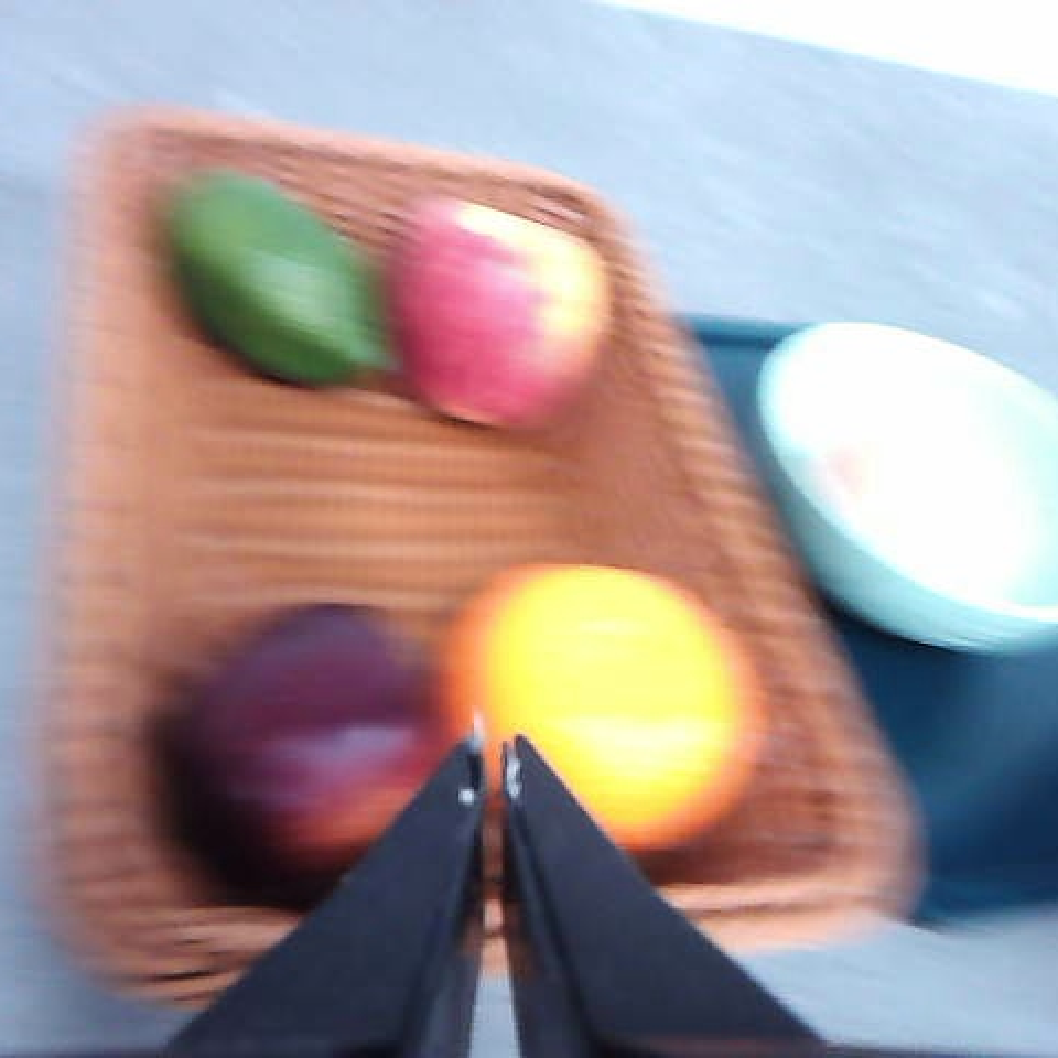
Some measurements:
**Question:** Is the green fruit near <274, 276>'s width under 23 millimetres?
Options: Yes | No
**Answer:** No

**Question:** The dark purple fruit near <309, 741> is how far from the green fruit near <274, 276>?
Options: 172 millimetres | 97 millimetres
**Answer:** 172 millimetres

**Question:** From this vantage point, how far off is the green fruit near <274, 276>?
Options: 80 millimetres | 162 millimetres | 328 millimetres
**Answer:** 328 millimetres

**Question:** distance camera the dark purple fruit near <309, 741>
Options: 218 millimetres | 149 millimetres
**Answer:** 218 millimetres

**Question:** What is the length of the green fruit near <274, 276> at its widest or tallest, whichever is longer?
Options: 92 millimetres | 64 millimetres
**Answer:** 92 millimetres

